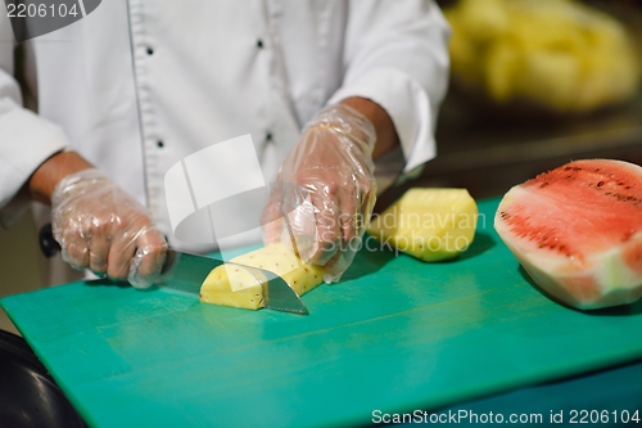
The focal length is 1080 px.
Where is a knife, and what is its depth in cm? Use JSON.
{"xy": [198, 270], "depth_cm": 112.6}
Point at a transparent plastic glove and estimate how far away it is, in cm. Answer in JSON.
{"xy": [325, 190], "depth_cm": 113.8}
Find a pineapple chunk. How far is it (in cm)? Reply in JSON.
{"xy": [253, 280], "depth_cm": 109.2}
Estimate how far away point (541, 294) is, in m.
1.094
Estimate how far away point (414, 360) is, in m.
0.993
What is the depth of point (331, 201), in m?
1.133
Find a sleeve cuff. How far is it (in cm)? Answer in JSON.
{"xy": [398, 109], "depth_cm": 133.7}
